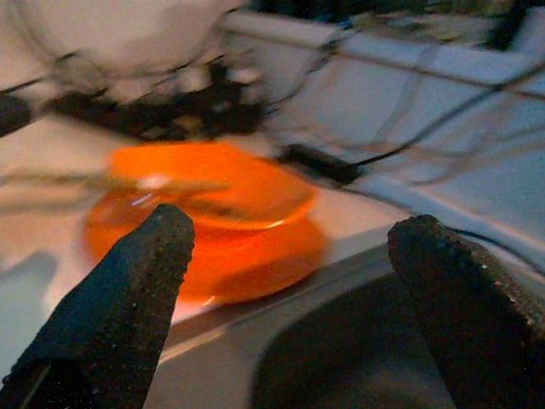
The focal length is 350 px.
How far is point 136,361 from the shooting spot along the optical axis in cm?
6.5

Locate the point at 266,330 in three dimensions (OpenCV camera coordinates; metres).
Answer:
(-0.005, 0.097, 0.252)

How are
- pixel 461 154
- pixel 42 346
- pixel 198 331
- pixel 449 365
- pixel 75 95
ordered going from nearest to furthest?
pixel 42 346 → pixel 449 365 → pixel 198 331 → pixel 461 154 → pixel 75 95

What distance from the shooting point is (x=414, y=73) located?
48.8 centimetres

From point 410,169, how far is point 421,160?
0.02 meters

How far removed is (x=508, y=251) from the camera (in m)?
0.43

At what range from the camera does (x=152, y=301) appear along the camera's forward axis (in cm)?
7.2

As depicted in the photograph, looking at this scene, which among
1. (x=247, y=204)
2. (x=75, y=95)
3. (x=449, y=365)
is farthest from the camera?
(x=75, y=95)

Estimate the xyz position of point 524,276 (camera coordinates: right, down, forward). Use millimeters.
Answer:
(304, 93, 404)

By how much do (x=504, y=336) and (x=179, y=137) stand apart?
0.54 meters

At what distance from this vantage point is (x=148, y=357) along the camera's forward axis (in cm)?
6.9

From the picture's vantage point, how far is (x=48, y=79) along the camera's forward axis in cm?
63.5

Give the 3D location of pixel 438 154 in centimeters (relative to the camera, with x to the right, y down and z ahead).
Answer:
(23.5, -6.3, 47.7)

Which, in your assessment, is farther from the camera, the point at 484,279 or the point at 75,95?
the point at 75,95

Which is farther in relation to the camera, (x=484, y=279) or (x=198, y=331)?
(x=198, y=331)

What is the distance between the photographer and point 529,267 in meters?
0.42

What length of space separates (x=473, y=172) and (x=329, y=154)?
215mm

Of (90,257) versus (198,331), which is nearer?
(198,331)

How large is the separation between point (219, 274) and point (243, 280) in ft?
0.07

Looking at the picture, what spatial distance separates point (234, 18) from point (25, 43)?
1.366 feet

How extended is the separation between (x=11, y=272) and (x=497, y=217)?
532 mm

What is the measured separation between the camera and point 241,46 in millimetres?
796

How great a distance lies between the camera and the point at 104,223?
297 millimetres
